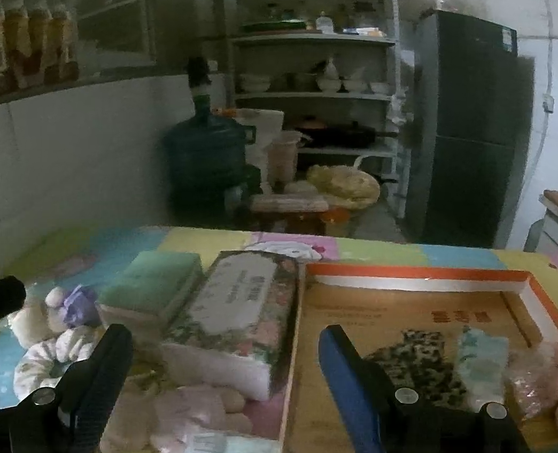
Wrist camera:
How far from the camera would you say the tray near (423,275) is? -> Close to 34 centimetres.
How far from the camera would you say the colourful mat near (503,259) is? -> Close to 41 centimetres.
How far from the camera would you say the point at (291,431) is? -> Close to 20 centimetres.
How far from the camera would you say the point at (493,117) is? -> Close to 156 centimetres.
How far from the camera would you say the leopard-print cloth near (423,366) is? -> Close to 22 centimetres.
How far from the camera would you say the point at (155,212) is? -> Close to 96 centimetres.
